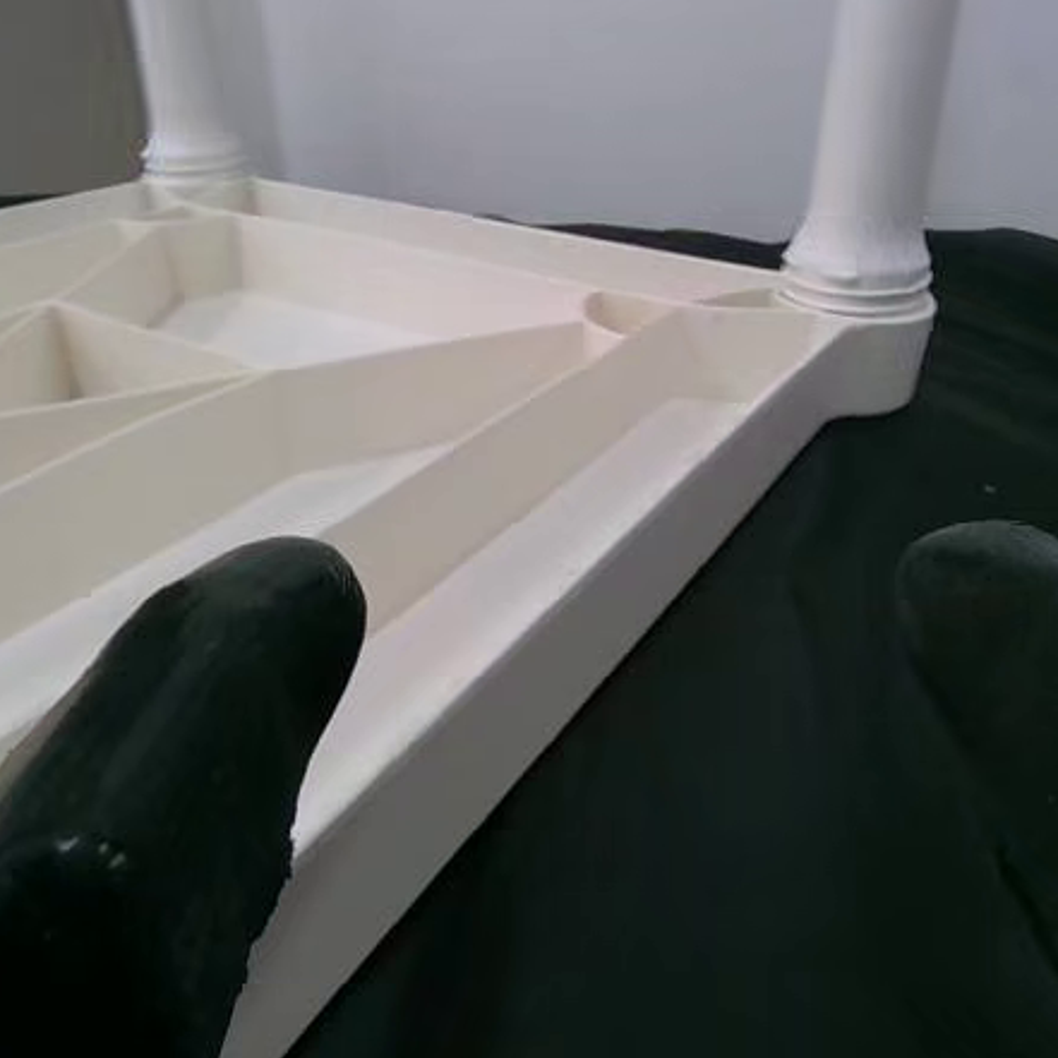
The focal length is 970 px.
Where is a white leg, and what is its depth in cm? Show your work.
Location: (855, 257)
Endpoints: (825, 101), (940, 115)
Size in the image = √((940 − 825)² + (115 − 101)²) = 116 px
Physical size ≈ 3.6 cm
Distance = focal length × physical size / size in the image = 970 × 3.6 / 116 = 30.1 cm
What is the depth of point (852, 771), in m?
0.185
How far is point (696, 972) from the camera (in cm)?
14.9
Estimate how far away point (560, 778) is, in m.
0.186
